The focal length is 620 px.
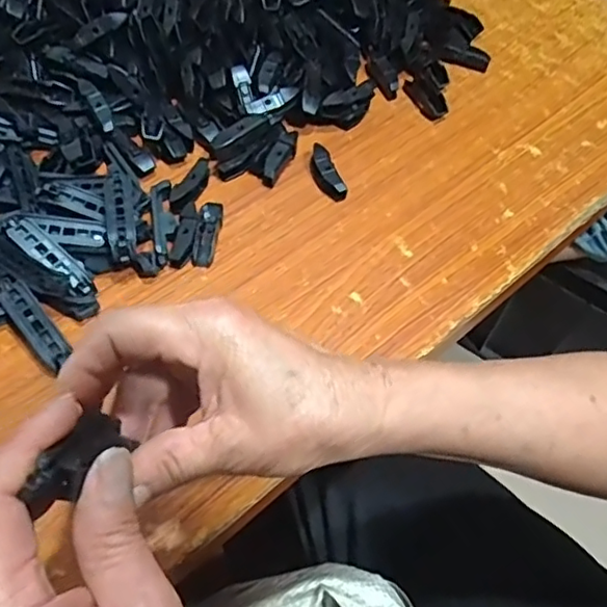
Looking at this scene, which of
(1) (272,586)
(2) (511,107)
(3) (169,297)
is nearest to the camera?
(1) (272,586)

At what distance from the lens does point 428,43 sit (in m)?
0.582

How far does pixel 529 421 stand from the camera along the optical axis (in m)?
0.282

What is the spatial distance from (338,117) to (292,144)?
0.176ft

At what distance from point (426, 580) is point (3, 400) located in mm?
313

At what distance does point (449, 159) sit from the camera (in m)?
0.510

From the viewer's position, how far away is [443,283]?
0.445 meters

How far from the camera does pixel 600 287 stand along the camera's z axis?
787 millimetres

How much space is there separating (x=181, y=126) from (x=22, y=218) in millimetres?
149

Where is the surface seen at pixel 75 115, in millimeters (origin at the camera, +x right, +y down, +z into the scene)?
(-184, -151, 500)

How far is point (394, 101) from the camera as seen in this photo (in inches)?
21.50

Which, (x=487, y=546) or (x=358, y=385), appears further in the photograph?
(x=487, y=546)

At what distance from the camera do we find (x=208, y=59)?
1.675 ft

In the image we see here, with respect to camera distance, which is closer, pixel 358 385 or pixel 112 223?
pixel 358 385

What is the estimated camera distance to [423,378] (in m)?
0.274

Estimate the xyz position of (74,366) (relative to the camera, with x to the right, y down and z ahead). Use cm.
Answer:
(-9.3, 2.6, 25.2)

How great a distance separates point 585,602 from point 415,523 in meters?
0.122

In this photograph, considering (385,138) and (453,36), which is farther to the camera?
(453,36)

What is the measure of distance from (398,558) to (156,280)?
26.8 cm

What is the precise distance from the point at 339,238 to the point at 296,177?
0.227ft

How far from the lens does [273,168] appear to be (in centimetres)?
47.9

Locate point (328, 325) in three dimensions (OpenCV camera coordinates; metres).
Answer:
(0.017, 0.015, 0.423)

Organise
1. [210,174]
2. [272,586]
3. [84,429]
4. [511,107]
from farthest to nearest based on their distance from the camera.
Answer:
[511,107], [210,174], [272,586], [84,429]
